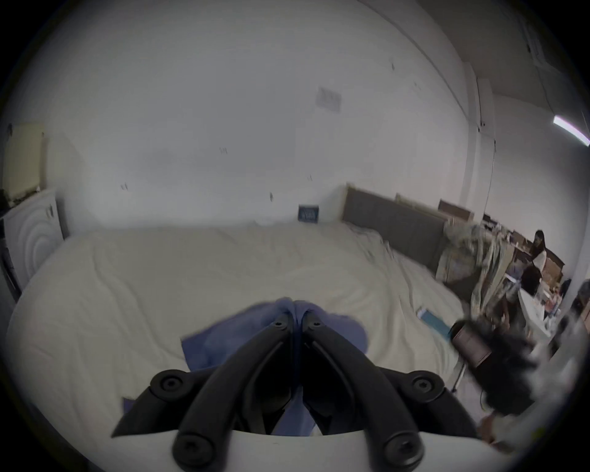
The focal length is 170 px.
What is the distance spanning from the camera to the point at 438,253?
63.6 centimetres

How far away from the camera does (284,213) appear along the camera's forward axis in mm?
1255

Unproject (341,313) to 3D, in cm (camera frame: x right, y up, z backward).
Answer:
(13.6, -22.9, -47.7)

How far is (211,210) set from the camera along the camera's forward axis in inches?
39.63

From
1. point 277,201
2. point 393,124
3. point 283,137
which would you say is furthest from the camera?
point 393,124

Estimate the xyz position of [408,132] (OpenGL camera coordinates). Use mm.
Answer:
(1235, 1132, -1431)

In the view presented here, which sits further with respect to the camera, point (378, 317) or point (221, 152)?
point (221, 152)

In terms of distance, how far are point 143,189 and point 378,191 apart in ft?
6.25

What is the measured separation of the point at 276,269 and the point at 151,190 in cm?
87.4

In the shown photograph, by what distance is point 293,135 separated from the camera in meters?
1.05

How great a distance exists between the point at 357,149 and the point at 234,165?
0.99 meters

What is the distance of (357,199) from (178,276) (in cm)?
110.8

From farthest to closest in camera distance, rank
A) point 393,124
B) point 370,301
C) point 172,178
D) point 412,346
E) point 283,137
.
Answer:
point 393,124
point 283,137
point 172,178
point 370,301
point 412,346

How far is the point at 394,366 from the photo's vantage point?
12.22 inches

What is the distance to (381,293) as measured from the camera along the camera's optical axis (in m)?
0.58

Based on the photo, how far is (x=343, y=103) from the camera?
1.08 metres

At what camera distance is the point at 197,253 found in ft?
2.10

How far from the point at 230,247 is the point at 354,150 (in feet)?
4.00

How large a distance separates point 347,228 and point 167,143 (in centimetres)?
127.4

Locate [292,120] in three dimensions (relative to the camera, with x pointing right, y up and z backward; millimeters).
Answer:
(-19, 765, -997)

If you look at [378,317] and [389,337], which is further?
[378,317]

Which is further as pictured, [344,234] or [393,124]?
[393,124]

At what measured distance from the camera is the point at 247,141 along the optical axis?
93.9cm
